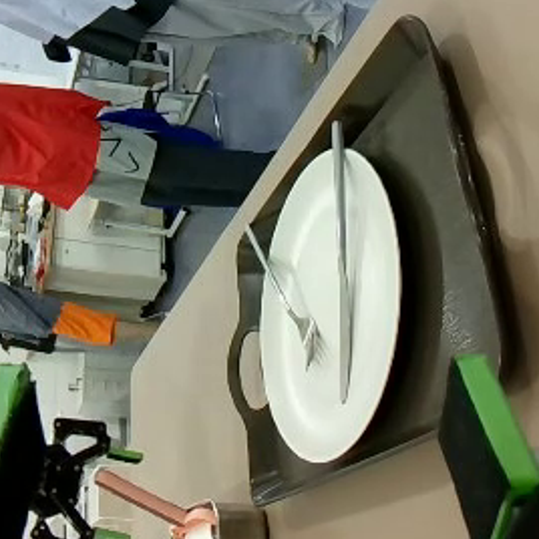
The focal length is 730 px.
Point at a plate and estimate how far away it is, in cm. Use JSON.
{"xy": [328, 306], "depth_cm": 59.7}
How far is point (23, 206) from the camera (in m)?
5.003
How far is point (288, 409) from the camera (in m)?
0.626
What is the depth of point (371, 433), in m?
0.516
